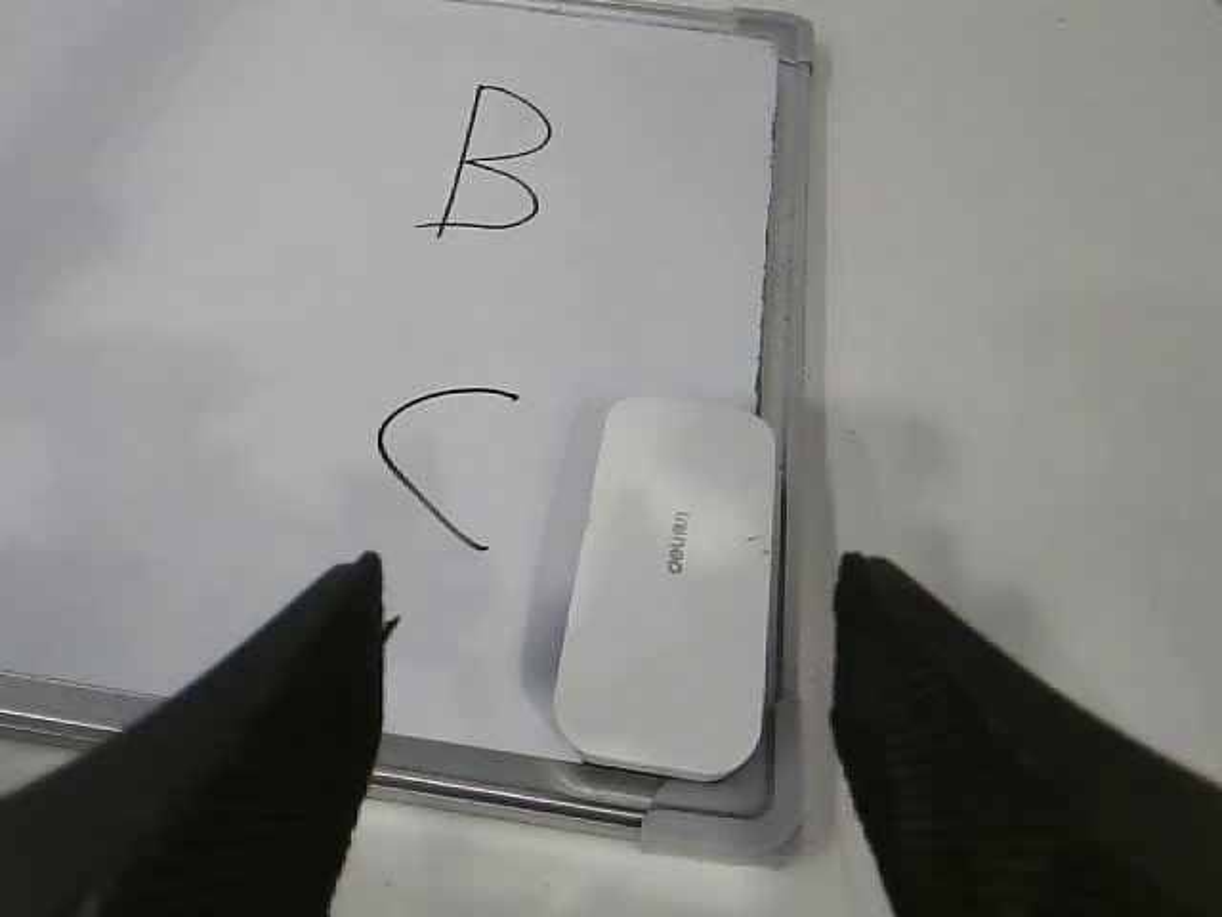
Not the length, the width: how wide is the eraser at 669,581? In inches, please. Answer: 2.4 inches
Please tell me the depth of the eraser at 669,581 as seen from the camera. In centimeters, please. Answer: 28.9 centimeters
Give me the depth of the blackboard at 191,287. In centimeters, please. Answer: 39.6 centimeters
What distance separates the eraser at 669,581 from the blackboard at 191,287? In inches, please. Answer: 9.7 inches
